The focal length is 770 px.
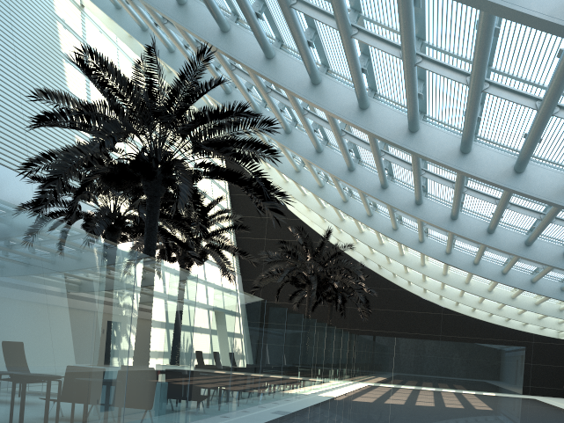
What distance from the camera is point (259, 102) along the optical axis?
67.8 feet

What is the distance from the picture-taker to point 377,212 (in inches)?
1007

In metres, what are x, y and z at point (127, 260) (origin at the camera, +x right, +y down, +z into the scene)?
(-2.10, 0.68, 10.60)

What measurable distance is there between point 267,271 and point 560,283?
43.0 ft

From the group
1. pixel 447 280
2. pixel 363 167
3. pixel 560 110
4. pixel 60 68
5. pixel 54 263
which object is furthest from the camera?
pixel 447 280

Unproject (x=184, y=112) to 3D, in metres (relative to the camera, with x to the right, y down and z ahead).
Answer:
(-1.75, -1.75, 14.50)

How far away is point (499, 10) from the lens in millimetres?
7270

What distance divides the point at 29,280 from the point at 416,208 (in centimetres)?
1266

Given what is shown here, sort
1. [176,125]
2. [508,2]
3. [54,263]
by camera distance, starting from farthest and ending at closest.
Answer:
[176,125]
[54,263]
[508,2]

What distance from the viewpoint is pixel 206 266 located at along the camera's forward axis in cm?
3834

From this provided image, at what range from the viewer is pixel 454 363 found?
134ft

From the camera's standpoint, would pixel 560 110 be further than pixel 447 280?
No

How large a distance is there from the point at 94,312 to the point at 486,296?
23.2m

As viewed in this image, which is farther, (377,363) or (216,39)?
(377,363)

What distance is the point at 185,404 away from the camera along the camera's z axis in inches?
517

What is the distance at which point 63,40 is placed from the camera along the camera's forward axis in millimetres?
26755

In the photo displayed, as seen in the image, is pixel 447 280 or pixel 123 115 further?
pixel 447 280

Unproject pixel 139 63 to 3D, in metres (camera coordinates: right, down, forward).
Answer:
(-2.72, -2.77, 15.62)

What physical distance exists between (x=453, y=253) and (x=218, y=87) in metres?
9.38

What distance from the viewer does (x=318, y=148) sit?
19621 mm

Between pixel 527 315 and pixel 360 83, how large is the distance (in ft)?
86.1

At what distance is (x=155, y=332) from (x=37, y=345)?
3.51 metres

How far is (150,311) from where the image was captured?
1148 centimetres
